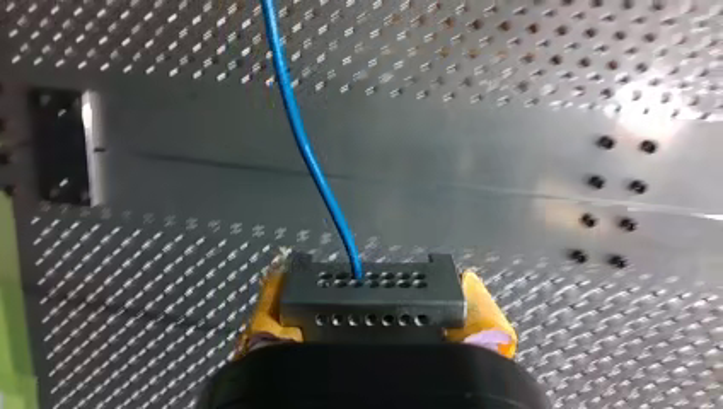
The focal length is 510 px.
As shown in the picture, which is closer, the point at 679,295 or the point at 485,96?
the point at 485,96

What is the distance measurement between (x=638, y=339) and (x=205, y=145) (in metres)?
0.393

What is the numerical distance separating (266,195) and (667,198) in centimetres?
31.4

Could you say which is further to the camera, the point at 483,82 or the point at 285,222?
the point at 285,222

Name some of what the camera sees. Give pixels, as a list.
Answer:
- connector [372,290]

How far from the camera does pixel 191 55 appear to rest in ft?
1.335

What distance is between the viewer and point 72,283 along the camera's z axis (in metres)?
0.487

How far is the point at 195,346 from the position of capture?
48.9 cm

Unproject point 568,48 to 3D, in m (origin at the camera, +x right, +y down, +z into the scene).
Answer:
(0.147, -0.123, 0.371)

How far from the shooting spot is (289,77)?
40.0 cm

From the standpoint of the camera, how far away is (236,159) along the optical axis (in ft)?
1.403

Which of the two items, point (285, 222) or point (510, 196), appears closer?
point (510, 196)

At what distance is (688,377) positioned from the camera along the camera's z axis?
42.9cm

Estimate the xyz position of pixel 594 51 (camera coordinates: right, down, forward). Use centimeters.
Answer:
(16.3, -11.8, 36.6)

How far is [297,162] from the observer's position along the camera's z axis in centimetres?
42.1

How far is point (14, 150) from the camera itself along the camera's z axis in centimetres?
45.4

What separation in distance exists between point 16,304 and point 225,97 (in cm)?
30.5

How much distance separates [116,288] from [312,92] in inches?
10.38
